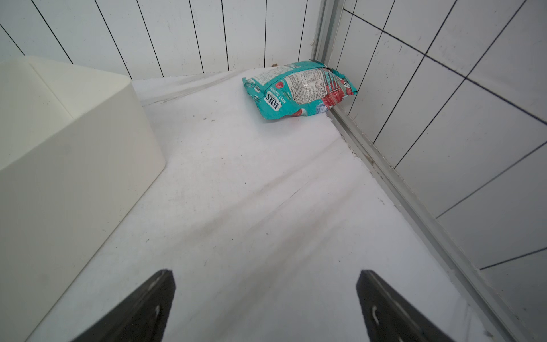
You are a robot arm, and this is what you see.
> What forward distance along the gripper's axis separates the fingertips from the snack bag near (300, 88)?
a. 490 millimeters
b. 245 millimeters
b
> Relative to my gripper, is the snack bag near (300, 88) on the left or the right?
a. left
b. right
b
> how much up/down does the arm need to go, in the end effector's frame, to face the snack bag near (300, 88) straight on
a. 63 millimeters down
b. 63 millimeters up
b
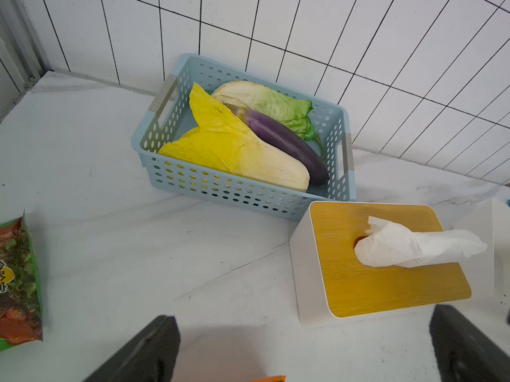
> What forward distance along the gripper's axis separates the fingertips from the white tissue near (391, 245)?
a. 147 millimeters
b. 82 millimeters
a
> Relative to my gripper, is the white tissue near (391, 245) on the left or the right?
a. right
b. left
a
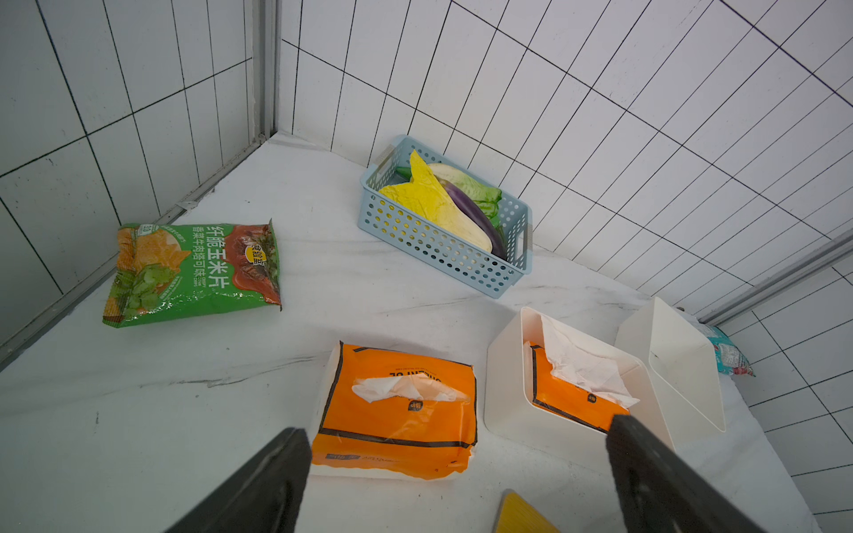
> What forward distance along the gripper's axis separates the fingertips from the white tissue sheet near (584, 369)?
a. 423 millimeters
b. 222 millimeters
b
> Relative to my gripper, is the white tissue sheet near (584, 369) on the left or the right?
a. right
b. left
a
